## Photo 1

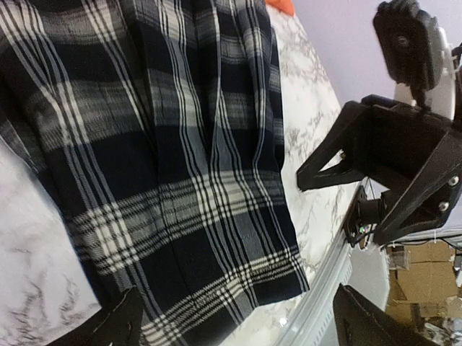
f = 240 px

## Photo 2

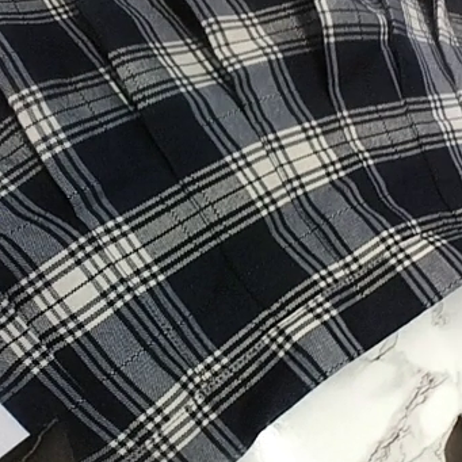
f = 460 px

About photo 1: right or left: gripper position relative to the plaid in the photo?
right
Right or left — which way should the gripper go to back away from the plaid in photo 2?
right
